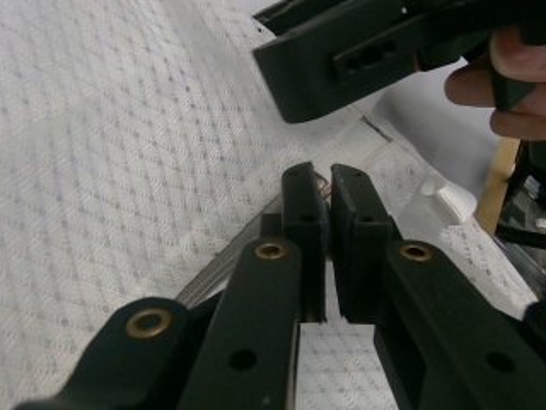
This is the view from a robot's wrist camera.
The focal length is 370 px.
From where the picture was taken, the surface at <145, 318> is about 6.3 centimetres away.
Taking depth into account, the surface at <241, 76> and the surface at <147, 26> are 4.9 centimetres apart.
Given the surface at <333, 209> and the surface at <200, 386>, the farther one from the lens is the surface at <333, 209>.
